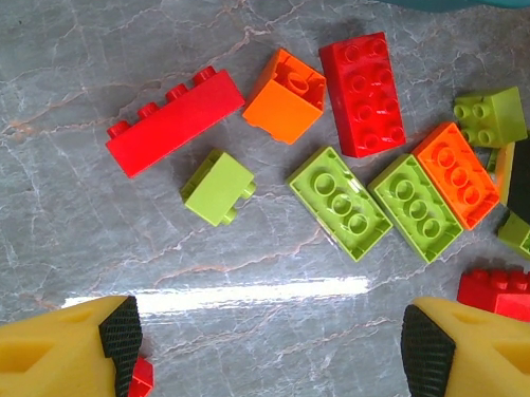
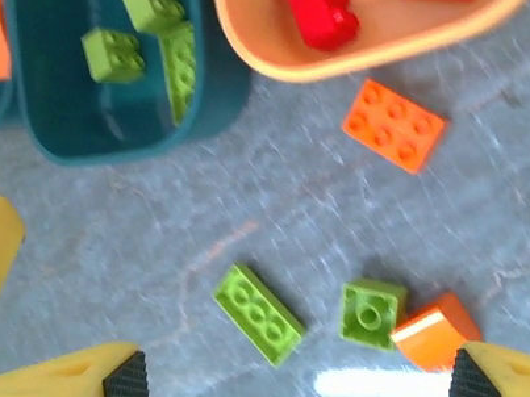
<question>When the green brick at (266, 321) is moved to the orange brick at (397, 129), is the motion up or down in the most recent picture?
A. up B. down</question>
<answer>A</answer>
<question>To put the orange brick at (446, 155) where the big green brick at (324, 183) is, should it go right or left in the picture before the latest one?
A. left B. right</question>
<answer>A</answer>
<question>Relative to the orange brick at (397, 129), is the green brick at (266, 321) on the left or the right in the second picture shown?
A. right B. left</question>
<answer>B</answer>
